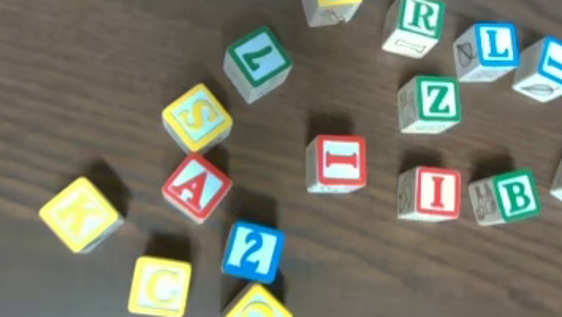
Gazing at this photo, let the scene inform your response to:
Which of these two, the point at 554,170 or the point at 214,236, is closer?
the point at 214,236

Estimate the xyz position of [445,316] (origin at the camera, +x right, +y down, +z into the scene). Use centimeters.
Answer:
(11.0, 10.5, 33.2)

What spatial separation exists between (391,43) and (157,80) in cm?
15.6

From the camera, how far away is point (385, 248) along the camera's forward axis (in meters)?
0.33

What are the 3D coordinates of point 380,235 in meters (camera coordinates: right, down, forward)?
(0.066, 0.051, 0.335)

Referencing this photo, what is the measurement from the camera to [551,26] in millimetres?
393

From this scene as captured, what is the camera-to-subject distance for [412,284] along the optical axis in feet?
1.09

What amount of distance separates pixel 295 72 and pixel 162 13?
0.303 feet

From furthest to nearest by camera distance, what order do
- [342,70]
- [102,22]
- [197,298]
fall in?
[342,70], [102,22], [197,298]

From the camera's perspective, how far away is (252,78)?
31.0 cm

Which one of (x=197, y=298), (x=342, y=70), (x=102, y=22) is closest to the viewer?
(x=197, y=298)

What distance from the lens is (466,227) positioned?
34.7cm

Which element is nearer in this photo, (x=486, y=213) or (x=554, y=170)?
(x=486, y=213)

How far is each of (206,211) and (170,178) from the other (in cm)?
2.7

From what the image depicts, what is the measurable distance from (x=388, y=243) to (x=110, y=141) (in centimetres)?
18.8

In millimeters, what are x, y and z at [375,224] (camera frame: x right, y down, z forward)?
(63, 44, 337)

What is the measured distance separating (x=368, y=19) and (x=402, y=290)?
0.614 ft

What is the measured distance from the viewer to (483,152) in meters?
0.36

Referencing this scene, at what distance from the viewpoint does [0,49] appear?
12.47 inches

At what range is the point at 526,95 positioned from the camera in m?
0.38

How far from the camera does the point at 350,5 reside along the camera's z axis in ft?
1.10

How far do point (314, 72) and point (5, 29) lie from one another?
0.626ft
